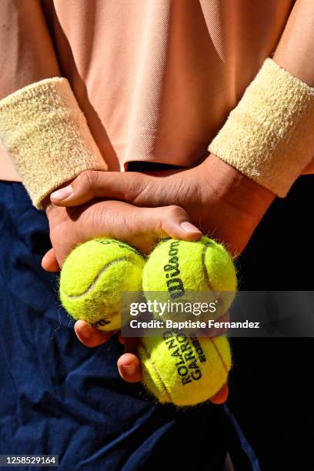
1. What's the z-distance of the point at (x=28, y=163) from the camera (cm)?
53
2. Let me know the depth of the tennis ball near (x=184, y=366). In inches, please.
20
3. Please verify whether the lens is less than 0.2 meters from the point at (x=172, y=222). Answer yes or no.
no
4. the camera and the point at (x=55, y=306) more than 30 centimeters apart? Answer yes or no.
yes
